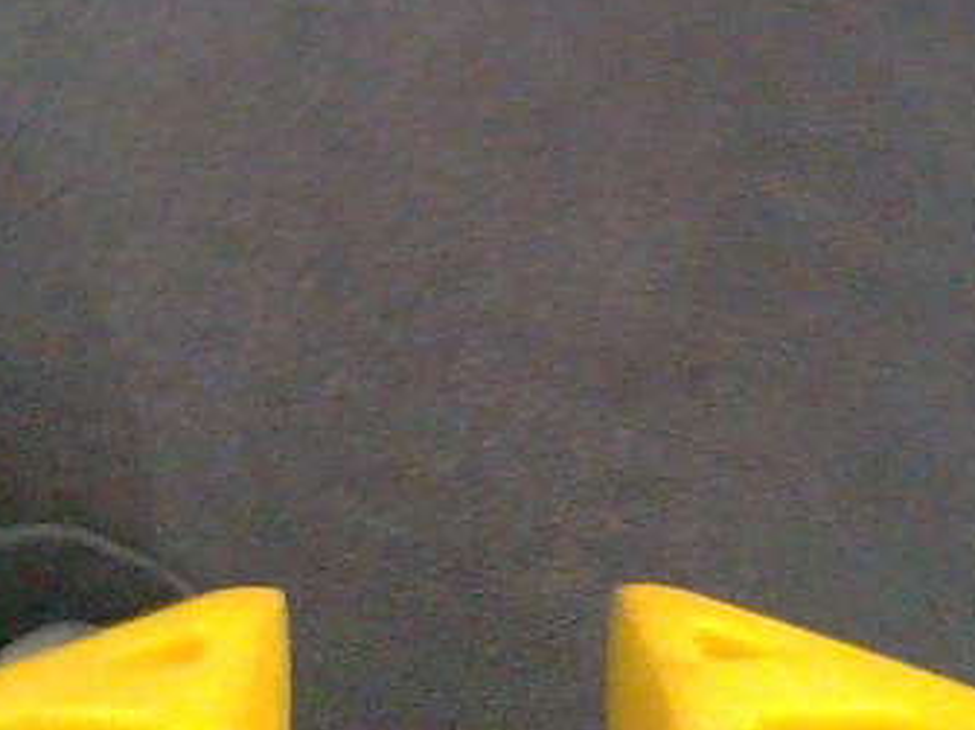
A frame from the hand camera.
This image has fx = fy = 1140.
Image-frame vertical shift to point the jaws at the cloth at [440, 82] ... up
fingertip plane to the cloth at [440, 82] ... 76 mm
